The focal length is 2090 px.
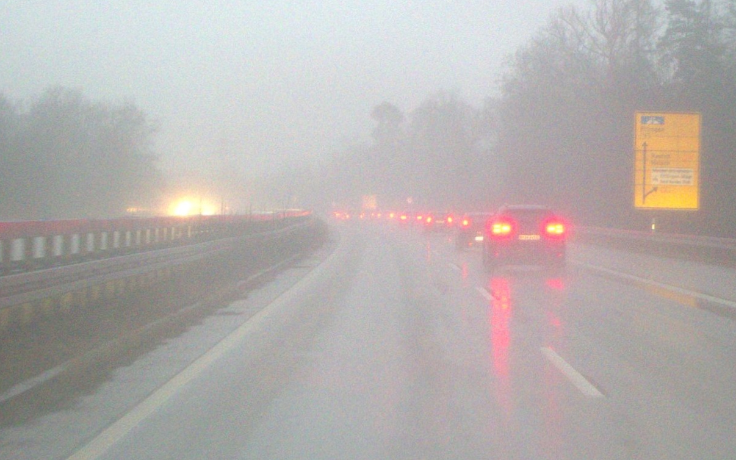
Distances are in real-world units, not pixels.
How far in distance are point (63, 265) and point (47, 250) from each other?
127 centimetres

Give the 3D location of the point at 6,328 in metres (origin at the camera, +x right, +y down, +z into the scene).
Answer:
(-3.64, 0.98, 21.14)

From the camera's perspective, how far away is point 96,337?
70.6 ft

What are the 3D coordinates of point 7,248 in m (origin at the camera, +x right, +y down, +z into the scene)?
(-3.60, 0.19, 20.96)

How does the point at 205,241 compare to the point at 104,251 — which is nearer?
the point at 104,251

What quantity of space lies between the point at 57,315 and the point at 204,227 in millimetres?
17127

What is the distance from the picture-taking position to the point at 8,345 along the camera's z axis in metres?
19.9

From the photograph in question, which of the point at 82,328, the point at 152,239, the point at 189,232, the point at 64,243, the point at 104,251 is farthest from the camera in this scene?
the point at 189,232

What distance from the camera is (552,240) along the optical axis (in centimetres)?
4808

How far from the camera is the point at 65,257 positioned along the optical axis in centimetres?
2473

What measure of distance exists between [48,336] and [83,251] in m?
5.75

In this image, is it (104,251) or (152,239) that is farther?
(152,239)

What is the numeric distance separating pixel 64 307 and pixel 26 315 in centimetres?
258

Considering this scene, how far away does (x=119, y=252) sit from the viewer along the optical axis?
29166 millimetres

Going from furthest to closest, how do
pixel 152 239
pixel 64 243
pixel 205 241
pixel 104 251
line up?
pixel 205 241
pixel 152 239
pixel 104 251
pixel 64 243

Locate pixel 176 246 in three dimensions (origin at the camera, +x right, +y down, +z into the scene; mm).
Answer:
(-3309, 289, 36279)

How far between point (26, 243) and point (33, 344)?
2156 mm

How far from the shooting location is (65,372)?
17048 mm

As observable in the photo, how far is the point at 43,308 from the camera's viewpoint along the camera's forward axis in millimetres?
23619

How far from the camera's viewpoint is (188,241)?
3833 centimetres

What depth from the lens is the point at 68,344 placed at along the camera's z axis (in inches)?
792

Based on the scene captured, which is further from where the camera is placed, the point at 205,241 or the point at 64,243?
the point at 205,241

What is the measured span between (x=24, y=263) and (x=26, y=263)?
3.1 inches
